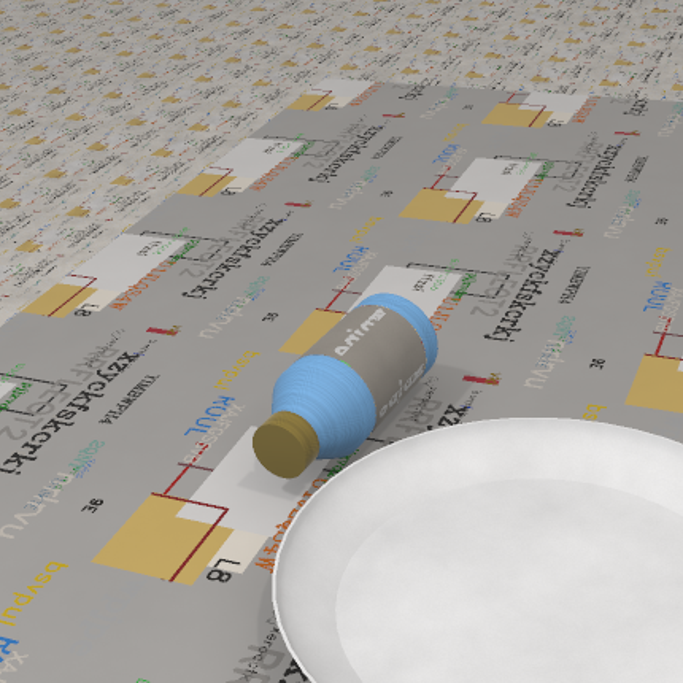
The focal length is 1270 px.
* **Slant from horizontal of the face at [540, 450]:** 34°
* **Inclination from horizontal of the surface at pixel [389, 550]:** 0°
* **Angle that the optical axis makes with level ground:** 29°
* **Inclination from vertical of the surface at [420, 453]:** 47°
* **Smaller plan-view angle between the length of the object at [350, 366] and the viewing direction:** 31°
